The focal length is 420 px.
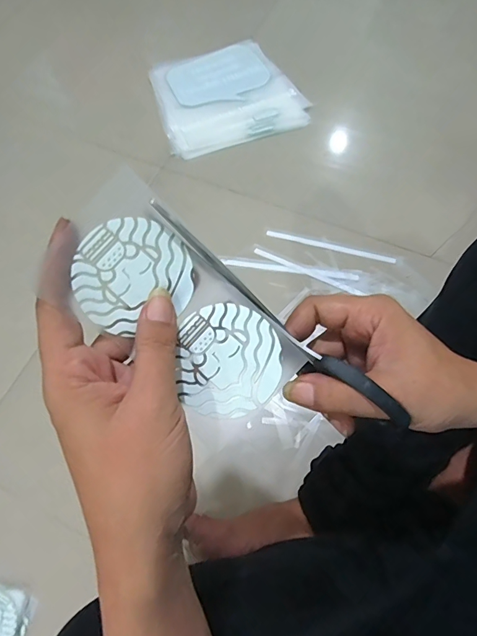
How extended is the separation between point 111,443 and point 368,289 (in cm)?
56.6

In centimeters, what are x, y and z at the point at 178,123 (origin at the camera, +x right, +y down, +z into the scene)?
(-12.1, -38.9, 83.3)

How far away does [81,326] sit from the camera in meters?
0.234

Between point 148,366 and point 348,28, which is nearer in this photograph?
point 148,366

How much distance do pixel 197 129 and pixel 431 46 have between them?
642 mm

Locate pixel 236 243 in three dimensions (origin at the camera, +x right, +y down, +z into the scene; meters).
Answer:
(-0.003, -0.128, 0.714)

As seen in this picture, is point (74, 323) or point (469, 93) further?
point (469, 93)

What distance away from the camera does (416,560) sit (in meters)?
0.441

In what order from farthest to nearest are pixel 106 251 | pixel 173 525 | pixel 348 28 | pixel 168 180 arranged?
1. pixel 348 28
2. pixel 168 180
3. pixel 106 251
4. pixel 173 525

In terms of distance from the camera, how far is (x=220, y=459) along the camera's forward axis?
58.6cm

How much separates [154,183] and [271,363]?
62.8 centimetres

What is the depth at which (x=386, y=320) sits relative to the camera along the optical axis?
0.272 meters

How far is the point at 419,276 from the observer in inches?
26.87

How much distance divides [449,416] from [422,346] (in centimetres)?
4.6

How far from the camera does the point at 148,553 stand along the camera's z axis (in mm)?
198

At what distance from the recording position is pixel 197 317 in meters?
0.253

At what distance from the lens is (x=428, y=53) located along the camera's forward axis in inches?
40.51

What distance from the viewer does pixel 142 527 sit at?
0.196 meters

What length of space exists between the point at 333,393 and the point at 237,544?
31.0cm

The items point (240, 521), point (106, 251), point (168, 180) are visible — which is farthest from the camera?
point (168, 180)

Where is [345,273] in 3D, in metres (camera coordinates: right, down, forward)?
(0.178, -0.074, 0.696)

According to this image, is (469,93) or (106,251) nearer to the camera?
(106,251)

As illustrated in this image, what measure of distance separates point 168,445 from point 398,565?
0.359m
